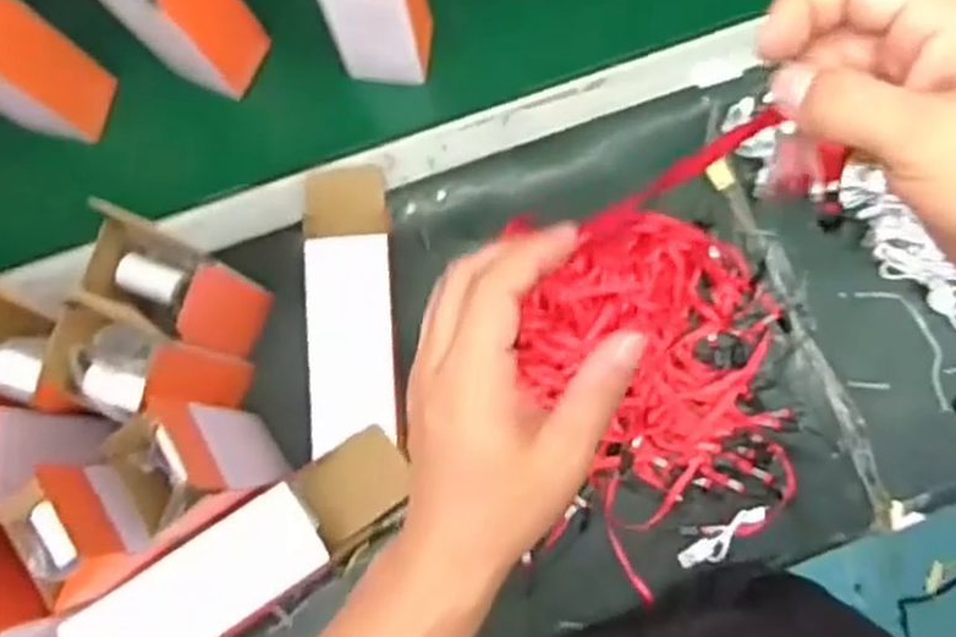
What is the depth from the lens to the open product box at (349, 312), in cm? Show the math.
Edges: (340, 167), (351, 437)
Physical size across the line of sight ≈ 21.7 cm
Apparent size = √((351 − 340)² + (437 − 167)²) = 270 px
Focal length ≈ 950 px
Distance from the camera = focal length × physical size / apparent size = 950 × 21.7 / 270 = 76.4 cm
